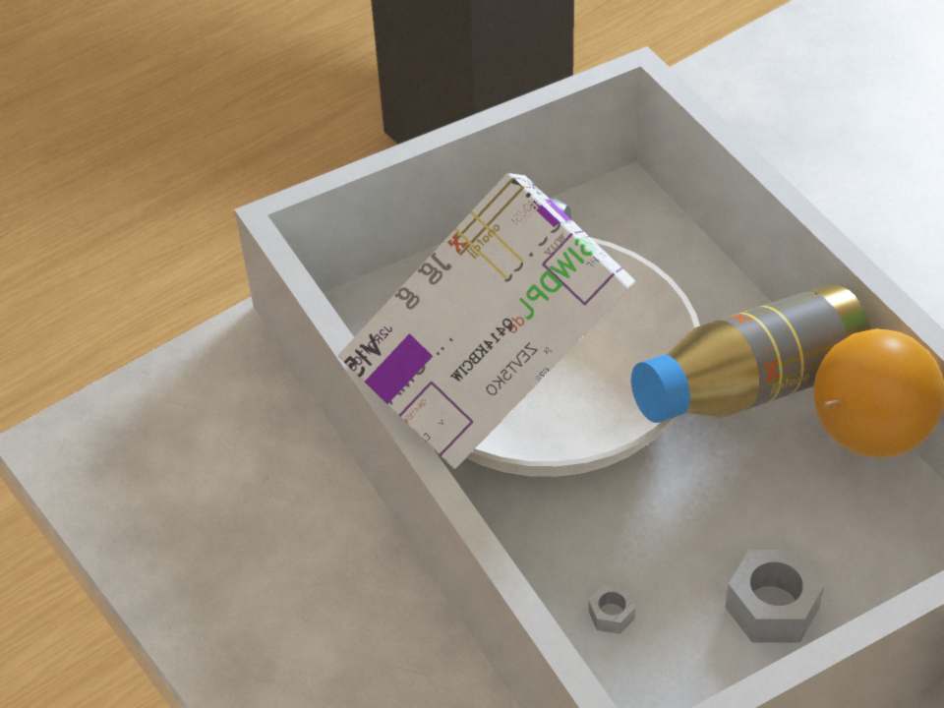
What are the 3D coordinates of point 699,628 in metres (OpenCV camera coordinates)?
(0.107, 0.129, 0.779)

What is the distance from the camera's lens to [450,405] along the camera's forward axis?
75.2 centimetres

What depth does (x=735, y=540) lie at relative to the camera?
0.811m

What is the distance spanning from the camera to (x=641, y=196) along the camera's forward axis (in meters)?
0.977

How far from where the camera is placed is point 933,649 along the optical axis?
28.69 inches

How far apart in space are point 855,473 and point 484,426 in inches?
8.18

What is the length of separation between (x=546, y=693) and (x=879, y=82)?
1.679 ft

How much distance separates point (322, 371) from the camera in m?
0.844

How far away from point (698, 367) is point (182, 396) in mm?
284

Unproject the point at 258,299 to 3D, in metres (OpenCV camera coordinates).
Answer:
(-0.118, -0.030, 0.913)

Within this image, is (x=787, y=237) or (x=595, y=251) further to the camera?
(x=787, y=237)

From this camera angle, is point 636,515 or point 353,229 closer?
point 636,515

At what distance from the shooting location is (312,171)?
2222mm

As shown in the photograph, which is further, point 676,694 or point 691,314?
point 691,314

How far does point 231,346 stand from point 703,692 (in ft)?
1.068

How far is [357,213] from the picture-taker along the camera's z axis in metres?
0.906

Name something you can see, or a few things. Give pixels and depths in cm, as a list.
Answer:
- bottle (747,356): 78.4 cm

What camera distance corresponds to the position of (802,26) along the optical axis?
42.64 inches
